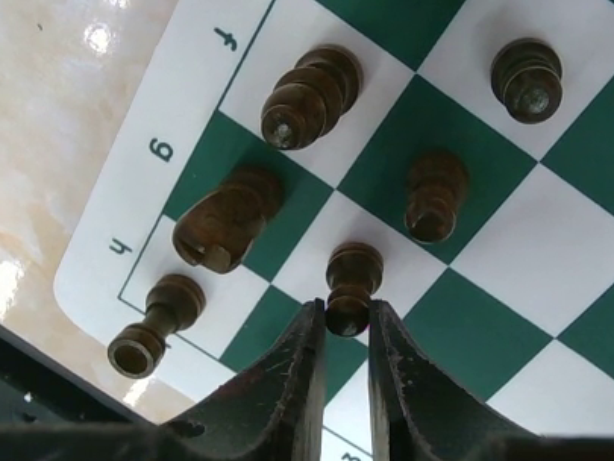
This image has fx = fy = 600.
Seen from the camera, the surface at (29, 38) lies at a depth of 16 cm.
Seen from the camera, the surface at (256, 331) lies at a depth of 19 cm.
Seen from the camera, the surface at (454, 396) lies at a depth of 9 cm.
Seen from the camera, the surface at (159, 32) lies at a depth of 15 cm.
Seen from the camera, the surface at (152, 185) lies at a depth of 17 cm.
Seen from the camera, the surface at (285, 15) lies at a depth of 14 cm.
